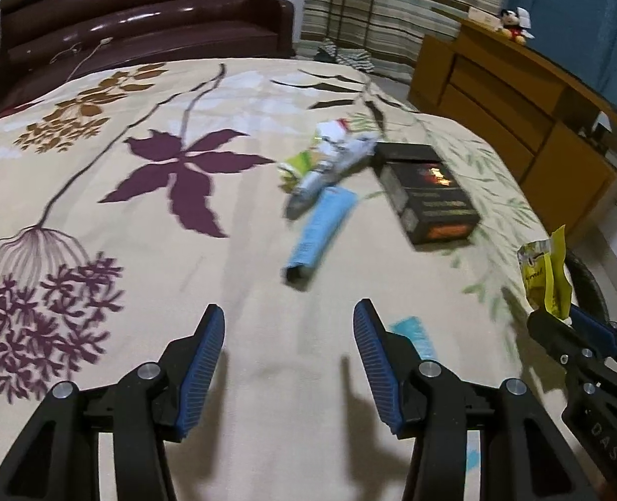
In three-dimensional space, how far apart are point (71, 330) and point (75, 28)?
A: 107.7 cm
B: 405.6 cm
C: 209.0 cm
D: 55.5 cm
C
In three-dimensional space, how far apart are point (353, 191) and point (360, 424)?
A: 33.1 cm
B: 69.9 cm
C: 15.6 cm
C
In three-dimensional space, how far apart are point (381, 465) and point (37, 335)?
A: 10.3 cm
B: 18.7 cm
B
